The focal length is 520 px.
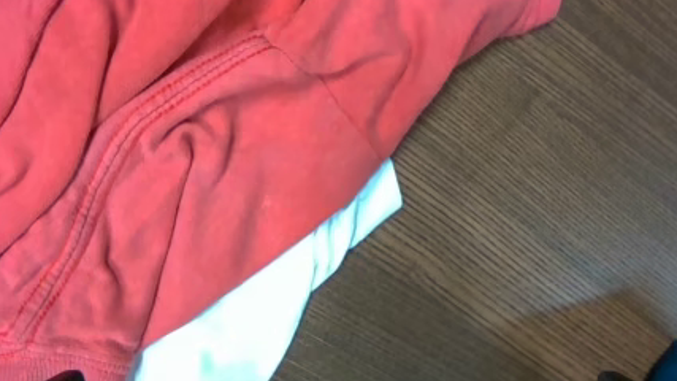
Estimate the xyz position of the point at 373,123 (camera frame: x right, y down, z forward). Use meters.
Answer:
(0.013, -0.025, 0.196)

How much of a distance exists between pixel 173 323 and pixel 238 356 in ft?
0.100

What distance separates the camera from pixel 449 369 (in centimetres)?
23.2

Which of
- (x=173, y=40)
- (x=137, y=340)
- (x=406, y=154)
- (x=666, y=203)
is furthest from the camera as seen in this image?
(x=666, y=203)

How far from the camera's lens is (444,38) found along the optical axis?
194 millimetres

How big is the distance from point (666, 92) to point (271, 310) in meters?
0.207

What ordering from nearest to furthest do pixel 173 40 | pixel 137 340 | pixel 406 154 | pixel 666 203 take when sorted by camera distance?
pixel 173 40, pixel 137 340, pixel 406 154, pixel 666 203

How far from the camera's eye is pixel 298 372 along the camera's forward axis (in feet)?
0.723

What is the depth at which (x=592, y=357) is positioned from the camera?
0.245 meters

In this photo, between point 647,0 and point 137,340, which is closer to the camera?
point 137,340

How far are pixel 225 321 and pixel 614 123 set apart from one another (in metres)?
0.195

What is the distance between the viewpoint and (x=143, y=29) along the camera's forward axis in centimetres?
17.2

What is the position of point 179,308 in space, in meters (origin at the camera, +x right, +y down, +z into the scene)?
(-0.062, 0.046, 0.200)

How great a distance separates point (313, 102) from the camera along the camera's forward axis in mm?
194

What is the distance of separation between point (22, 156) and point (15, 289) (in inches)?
1.91

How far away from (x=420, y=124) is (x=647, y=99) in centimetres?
11.2

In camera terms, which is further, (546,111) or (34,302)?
(546,111)

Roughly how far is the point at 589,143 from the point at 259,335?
17.1 cm

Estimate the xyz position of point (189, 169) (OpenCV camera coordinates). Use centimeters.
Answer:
(-5.5, -0.8, 19.1)

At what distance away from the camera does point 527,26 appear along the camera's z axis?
0.220 meters

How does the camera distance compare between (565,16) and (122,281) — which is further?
(565,16)

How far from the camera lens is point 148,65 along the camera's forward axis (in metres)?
0.175

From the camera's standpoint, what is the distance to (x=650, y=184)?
243 mm
